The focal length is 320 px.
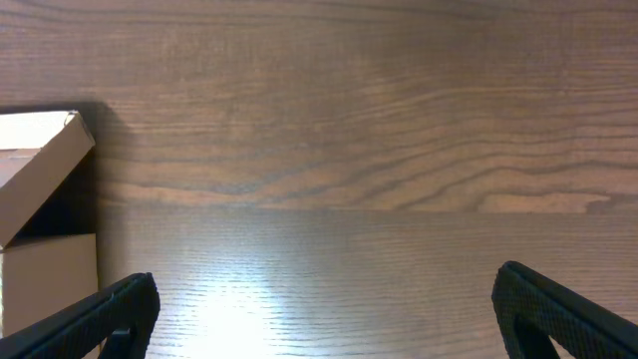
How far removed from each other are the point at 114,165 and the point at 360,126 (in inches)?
10.54

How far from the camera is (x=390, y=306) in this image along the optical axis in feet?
1.06

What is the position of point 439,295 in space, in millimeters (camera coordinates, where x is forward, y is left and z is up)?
(319, -122, -117)

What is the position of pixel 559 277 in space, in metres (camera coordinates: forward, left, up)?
(0.312, -0.237, -0.097)

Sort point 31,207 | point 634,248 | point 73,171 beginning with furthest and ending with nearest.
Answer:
point 73,171 → point 634,248 → point 31,207

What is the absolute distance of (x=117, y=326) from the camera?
0.232 feet

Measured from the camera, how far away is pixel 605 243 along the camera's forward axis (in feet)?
1.01

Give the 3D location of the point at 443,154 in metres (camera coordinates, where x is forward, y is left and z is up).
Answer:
(0.322, -0.127, 0.024)

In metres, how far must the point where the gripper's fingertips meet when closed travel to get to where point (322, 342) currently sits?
0.27

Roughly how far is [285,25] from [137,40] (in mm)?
164

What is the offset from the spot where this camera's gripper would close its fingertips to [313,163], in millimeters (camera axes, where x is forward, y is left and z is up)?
(237, 2, 50)

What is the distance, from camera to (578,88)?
1.033 feet

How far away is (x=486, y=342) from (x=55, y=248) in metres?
0.42

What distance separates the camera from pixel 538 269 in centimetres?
31.3

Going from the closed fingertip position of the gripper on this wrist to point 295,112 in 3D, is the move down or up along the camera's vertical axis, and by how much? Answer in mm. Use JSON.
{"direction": "up", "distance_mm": 103}

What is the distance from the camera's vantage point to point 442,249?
0.32m

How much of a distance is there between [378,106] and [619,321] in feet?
0.94

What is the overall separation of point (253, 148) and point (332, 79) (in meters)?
0.11

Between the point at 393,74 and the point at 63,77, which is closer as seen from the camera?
the point at 393,74

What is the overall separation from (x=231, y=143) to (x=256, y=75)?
0.249 ft

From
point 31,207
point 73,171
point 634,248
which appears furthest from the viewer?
point 73,171

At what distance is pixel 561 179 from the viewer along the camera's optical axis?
31.3 centimetres

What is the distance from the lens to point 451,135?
1.057 ft

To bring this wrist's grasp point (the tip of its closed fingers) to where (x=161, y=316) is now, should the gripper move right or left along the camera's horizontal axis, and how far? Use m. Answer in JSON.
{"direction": "left", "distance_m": 0.043}

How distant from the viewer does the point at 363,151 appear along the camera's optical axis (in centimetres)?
32.9

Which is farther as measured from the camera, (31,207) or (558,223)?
(558,223)

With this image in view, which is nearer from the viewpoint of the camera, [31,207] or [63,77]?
[31,207]
